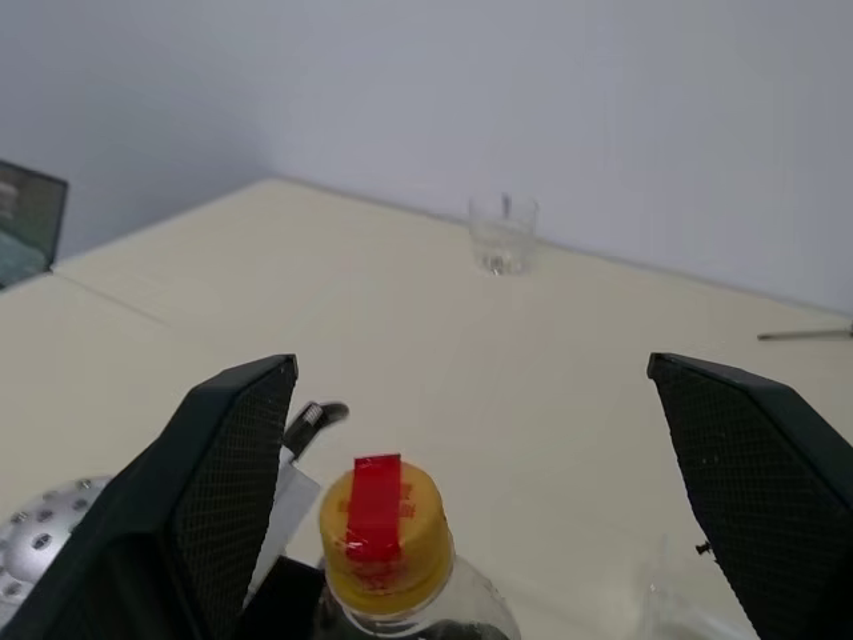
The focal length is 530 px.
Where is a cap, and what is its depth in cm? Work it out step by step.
Position in the image: (388, 524)
Edge pixels: (323, 545), (447, 527)
Apparent size = √((447 - 323)² + (545 - 527)²) = 125 px
Real size ≈ 2.7 cm
Distance from the camera = focal length × real size / apparent size = 530 × 2.7 / 125 = 11.4 cm
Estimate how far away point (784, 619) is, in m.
0.068
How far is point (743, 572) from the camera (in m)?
0.076
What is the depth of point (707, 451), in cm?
8.5
